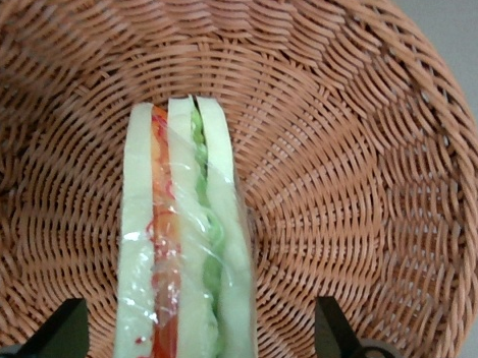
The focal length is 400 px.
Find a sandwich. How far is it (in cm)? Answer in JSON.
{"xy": [183, 259], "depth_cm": 14.4}
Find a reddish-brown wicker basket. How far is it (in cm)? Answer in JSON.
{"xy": [362, 126], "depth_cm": 22.2}
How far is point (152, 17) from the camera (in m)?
0.20
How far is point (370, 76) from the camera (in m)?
0.20
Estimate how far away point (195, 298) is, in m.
0.14
